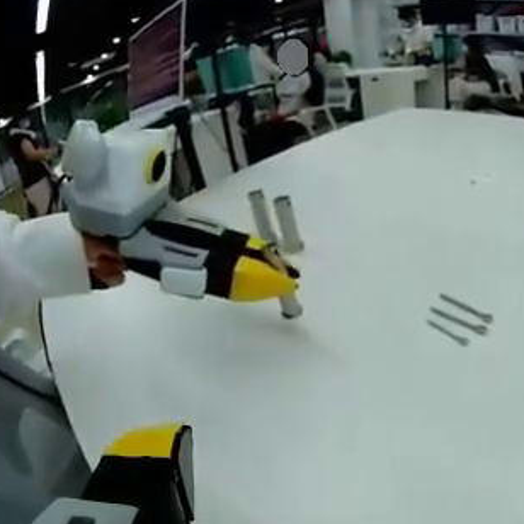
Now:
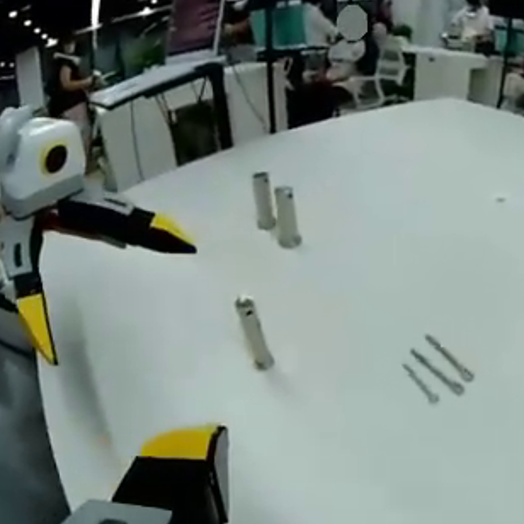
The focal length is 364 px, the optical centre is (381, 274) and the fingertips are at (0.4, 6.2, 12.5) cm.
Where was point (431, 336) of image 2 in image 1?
[445, 294]
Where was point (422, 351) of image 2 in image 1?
[440, 307]
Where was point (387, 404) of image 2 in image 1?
[422, 353]
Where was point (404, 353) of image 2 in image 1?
[424, 311]
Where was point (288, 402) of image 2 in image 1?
[329, 364]
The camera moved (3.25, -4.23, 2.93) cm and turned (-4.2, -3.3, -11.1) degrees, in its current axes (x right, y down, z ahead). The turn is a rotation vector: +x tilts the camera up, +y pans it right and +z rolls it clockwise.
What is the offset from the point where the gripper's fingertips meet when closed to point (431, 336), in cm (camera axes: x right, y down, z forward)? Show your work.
Match in image 1: (445, 294)
Lens distortion: small
Without the rotation = (445, 294) rotated by (4.2, 3.3, 11.1) degrees = (464, 282)
Parallax in y = 282 - 336 = -54 px
Pixels from centre = 282 - 274 = 8 px
Depth = (focal length * move down - pixels from centre * move ahead) / parallax = (364 * (-4.23) - 8 * 2.93) / (-54) = (-1539.72 - 23.44) / (-54) = -1563.16 / (-54) = 28.9 cm
Right of the camera = (x - centre x) * depth / focal length = (431 - 381) * 28.9 / 364 = 4.0 cm
Down from the camera = (y - centre y) * depth / focal length = (336 - 274) * 28.9 / 364 = 4.9 cm
From the fingertips = (right, down, depth) - fingertips = (4.0, 4.9, 28.9) - (0.4, 6.2, 12.5) = (3.6, -1.3, 16.4) cm
Between the fingers? no
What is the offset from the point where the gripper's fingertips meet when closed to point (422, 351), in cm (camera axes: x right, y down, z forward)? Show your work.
Match in image 1: (440, 307)
Lens distortion: small
Without the rotation = (440, 307) rotated by (4.2, 3.3, 11.1) degrees = (456, 293)
Parallax in y = 293 - 351 = -58 px
Pixels from centre = 293 - 274 = 19 px
Depth = (focal length * move down - pixels from centre * move ahead) / parallax = (364 * (-4.23) - 19 * 2.93) / (-58) = (-1539.72 - 55.67) / (-58) = -1595.39 / (-58) = 27.5 cm
Right of the camera = (x - centre x) * depth / focal length = (422 - 381) * 27.5 / 364 = 3.1 cm
Down from the camera = (y - centre y) * depth / focal length = (351 - 274) * 27.5 / 364 = 5.8 cm
From the fingertips = (right, down, depth) - fingertips = (3.1, 5.8, 27.5) - (0.4, 6.2, 12.5) = (2.7, -0.4, 15.0) cm
Between the fingers? no
